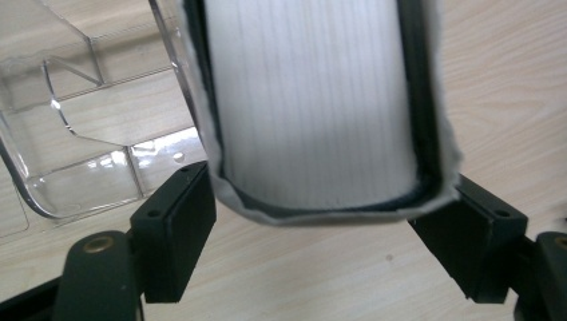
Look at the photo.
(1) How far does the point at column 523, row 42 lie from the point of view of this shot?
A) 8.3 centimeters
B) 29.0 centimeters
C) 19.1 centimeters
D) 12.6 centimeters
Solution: B)
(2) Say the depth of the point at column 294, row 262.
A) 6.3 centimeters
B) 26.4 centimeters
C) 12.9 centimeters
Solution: B)
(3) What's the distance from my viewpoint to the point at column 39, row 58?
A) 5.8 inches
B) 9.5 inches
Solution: B)
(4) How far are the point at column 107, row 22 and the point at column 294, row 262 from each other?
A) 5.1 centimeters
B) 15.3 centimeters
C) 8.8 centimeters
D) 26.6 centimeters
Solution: D)
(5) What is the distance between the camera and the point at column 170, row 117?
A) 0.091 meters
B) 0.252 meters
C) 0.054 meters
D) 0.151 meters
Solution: B)
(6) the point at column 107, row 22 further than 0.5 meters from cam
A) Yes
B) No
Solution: B)
